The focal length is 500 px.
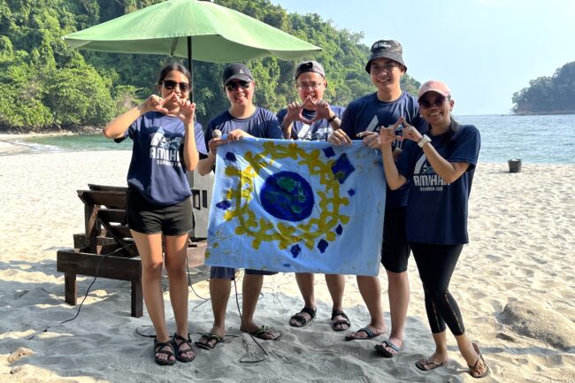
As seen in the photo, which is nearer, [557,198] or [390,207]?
[390,207]

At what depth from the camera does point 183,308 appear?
3615 mm

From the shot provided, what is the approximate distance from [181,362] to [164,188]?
48.0 inches

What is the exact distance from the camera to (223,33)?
4289mm

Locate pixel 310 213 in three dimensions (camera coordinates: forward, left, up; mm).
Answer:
(3705, -167, -164)

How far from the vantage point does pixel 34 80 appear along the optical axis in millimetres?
63438

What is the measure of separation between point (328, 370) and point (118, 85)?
258ft

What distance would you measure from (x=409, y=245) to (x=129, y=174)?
202 cm

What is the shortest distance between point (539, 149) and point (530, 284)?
41283 millimetres

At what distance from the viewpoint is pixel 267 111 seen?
3.85m

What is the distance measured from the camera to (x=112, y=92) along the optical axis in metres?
74.1

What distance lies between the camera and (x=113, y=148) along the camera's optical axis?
133 ft

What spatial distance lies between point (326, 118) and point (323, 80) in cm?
36

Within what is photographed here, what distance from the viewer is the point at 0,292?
496 centimetres

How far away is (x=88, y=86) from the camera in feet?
216

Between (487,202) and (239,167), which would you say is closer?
(239,167)

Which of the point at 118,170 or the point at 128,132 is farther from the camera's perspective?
the point at 118,170

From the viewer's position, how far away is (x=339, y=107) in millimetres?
4254

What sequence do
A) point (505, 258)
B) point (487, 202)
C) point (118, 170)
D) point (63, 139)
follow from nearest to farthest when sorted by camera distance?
point (505, 258) < point (487, 202) < point (118, 170) < point (63, 139)

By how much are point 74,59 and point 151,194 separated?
3044 inches

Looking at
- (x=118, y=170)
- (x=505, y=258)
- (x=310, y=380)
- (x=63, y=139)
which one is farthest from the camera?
(x=63, y=139)

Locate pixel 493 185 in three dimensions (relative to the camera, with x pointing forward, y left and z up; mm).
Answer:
(13656, -5621, 169)

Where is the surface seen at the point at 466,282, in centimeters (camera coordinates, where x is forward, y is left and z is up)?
(551, -197, -100)
